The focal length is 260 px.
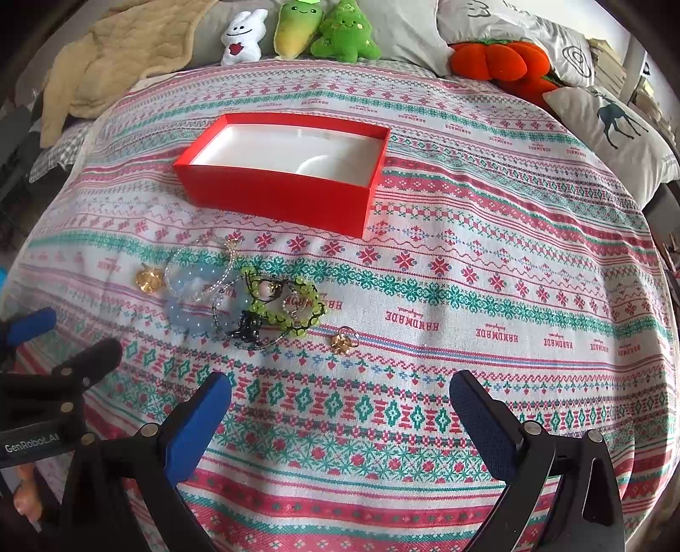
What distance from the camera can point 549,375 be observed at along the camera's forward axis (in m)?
0.160

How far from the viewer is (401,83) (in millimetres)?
325

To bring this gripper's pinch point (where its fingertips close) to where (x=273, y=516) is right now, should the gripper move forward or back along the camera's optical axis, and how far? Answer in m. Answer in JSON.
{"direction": "back", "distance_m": 0.025}

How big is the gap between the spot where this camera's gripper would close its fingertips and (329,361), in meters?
0.038

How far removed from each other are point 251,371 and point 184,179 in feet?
0.600

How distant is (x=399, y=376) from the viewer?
0.541 ft

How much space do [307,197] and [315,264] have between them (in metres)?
0.052

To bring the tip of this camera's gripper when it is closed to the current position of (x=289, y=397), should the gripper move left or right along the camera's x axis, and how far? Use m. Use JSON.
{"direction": "left", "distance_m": 0.033}

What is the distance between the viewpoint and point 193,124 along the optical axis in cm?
27.5

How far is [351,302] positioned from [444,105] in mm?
372

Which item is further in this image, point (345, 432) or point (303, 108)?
point (303, 108)

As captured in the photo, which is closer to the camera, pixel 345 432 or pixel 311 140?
pixel 345 432

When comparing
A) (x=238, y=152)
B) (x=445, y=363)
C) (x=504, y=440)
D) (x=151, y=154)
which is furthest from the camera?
(x=151, y=154)

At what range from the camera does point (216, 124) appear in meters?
0.209

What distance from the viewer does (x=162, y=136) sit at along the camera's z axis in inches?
10.33

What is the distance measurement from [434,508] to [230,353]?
17.1 cm

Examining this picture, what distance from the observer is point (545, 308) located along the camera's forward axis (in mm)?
188

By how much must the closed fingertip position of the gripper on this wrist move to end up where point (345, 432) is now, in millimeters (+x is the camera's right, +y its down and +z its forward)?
(1, 40, 7)

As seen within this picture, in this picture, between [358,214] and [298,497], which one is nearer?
[298,497]

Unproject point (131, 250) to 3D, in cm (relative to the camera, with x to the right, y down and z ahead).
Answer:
(-20.4, -4.7, 19.2)

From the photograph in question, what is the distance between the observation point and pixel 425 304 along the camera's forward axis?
0.189 meters

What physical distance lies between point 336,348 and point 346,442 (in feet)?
0.204

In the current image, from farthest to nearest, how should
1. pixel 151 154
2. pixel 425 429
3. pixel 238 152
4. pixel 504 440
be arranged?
pixel 151 154 → pixel 238 152 → pixel 425 429 → pixel 504 440

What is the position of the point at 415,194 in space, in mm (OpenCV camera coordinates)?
(74, -104, 239)

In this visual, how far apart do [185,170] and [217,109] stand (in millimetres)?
253

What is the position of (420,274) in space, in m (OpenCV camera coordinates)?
(0.061, -0.018, 0.197)

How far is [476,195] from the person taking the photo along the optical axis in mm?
241
